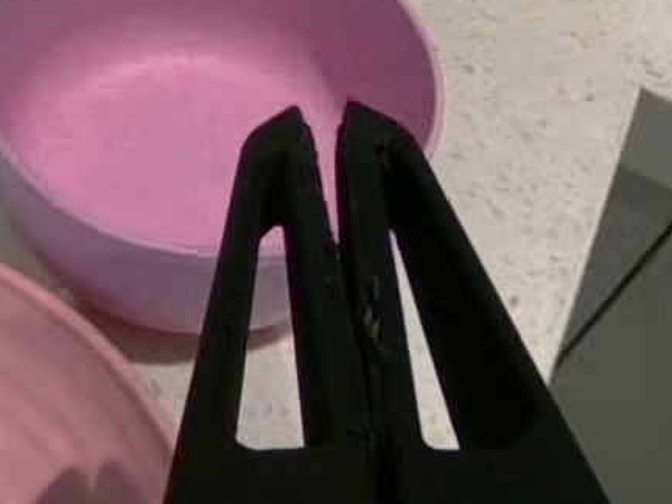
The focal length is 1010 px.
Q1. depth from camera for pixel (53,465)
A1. approximately 0.226 m

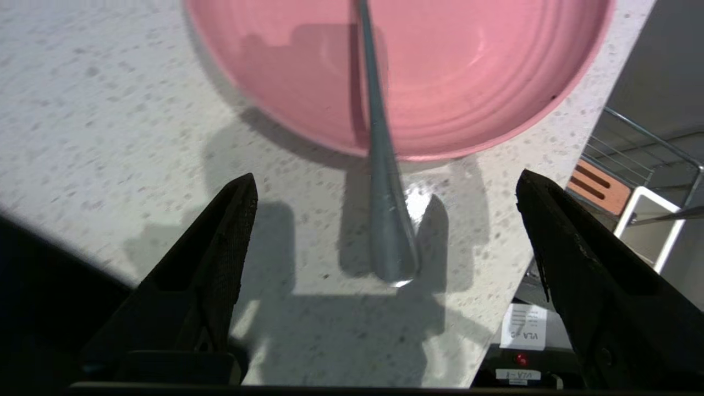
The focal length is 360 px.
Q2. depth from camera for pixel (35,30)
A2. approximately 0.165 m

